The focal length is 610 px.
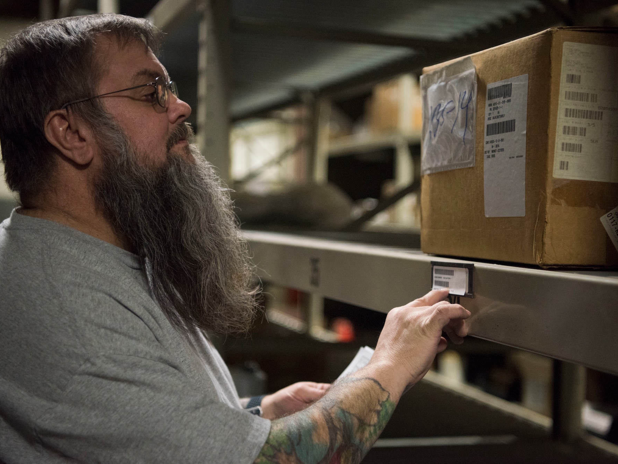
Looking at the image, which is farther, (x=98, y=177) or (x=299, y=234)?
(x=299, y=234)

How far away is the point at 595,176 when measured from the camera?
0.77 metres

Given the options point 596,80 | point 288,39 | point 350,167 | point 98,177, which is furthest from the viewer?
point 350,167

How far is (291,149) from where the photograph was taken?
370 cm

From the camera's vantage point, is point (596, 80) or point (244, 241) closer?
point (596, 80)

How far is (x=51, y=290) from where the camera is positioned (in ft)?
2.86

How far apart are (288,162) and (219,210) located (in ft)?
13.7

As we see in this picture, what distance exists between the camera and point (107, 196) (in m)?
1.08

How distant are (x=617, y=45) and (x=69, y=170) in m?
0.89

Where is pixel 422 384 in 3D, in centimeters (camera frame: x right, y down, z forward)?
(49, 67, 264)

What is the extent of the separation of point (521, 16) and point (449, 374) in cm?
252

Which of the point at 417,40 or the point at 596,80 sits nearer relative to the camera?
the point at 596,80

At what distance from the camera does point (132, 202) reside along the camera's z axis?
1.10 m

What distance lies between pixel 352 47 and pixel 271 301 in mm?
3112

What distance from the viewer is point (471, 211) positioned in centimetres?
93

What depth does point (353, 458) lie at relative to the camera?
906mm

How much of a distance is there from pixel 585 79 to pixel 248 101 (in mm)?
3088

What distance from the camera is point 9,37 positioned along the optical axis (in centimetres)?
112

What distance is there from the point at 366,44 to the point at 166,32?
64cm

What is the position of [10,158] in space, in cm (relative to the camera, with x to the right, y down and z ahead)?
(-54, -13, 111)

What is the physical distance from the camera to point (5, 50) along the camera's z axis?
3.63ft

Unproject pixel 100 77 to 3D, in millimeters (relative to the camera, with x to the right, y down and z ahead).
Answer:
(-373, -276, 1093)

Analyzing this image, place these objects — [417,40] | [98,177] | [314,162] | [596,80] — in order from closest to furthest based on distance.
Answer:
[596,80] → [98,177] → [417,40] → [314,162]
